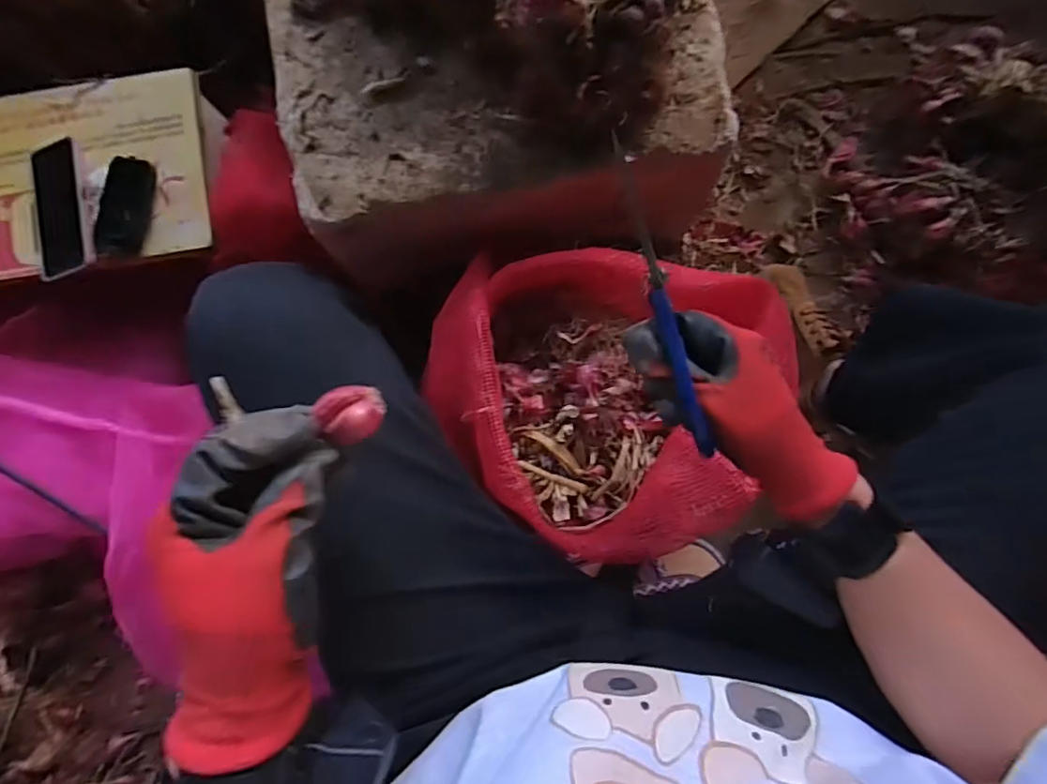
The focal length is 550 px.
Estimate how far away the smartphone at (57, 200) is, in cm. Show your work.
Opposite edges: (54, 142), (68, 275)
Actual span parallel to the image plane ≈ 16.4 cm
Apparent span = √((68 - 54)² + (275 - 142)²) = 134 px
Distance = focal length · actual span / apparent span = 550 · 16.4 / 134 = 67.3 cm
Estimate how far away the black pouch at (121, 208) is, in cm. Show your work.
Opposite edges: (136, 157), (116, 260)
Actual span parallel to the image plane ≈ 12.5 cm
Apparent span = √((136 - 116)² + (260 - 157)²) = 105 px
Distance = focal length · actual span / apparent span = 550 · 12.5 / 105 = 65.5 cm
